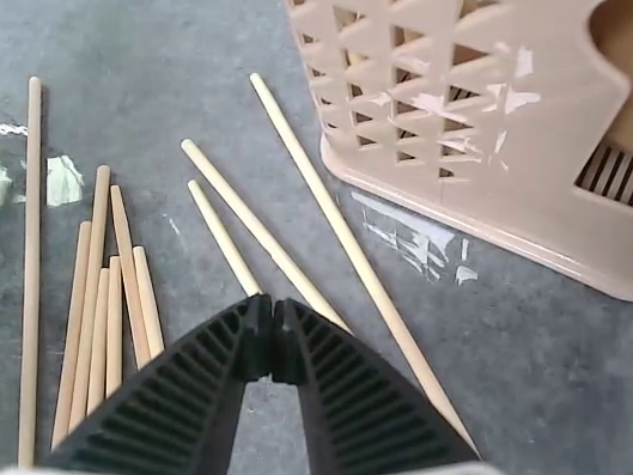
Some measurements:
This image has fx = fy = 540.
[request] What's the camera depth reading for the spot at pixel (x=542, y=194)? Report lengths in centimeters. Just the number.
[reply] 16
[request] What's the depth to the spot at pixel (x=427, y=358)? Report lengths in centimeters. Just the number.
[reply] 20
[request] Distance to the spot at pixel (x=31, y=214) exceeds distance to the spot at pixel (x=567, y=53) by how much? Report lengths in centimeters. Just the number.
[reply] 13
